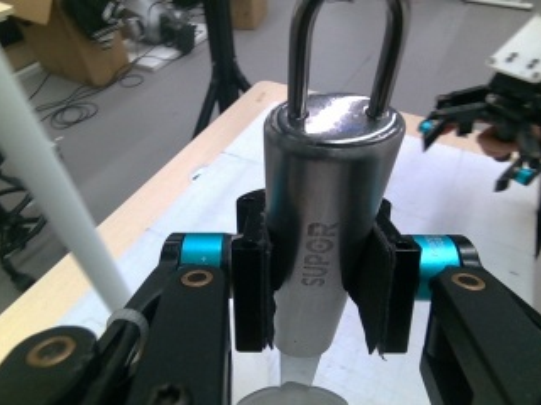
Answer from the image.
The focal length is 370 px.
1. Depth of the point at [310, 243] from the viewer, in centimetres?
8.3 centimetres.
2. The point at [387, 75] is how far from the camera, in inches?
2.7 inches.
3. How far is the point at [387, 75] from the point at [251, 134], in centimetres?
64.3 centimetres.
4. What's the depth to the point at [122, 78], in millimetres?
2153 millimetres.
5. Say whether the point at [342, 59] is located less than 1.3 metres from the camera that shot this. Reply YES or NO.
NO.
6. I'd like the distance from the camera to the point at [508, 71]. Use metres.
0.364 metres.
